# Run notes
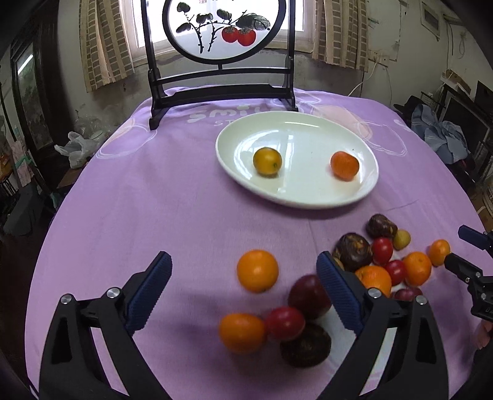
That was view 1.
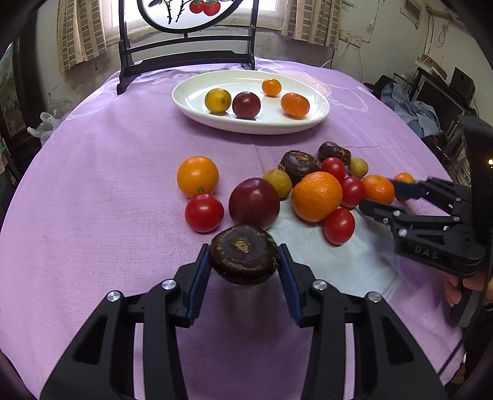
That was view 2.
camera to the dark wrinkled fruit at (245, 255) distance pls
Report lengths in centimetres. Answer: 10.4 centimetres.
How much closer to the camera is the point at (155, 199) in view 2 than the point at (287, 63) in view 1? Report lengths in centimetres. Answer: 19.2 centimetres.
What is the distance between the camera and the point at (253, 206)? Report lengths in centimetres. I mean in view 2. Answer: 13.6 centimetres.
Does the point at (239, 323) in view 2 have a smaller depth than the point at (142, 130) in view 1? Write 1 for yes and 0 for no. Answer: 1
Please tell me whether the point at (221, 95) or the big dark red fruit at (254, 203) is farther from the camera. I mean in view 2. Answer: The point at (221, 95).
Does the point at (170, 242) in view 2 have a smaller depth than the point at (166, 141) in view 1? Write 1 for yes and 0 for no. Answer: 1
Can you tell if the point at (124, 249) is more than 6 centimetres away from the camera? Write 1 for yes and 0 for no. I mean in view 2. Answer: 1
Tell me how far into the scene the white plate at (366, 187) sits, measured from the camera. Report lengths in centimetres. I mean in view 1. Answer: 20.7 centimetres.
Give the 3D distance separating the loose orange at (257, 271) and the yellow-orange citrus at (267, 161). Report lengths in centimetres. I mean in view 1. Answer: 13.9 centimetres.
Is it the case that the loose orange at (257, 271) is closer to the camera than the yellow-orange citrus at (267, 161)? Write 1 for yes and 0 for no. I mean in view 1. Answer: 1
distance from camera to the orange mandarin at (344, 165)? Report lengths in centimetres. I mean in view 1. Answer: 22.9 centimetres.
